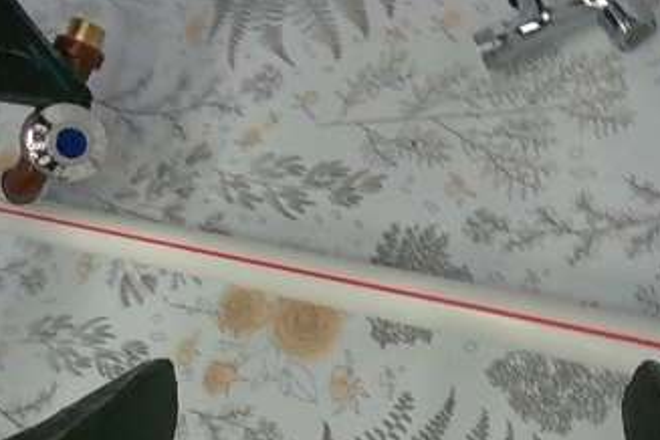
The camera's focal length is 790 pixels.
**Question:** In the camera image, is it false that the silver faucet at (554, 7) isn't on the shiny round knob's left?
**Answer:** no

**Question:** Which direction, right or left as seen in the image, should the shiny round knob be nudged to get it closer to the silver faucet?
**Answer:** right

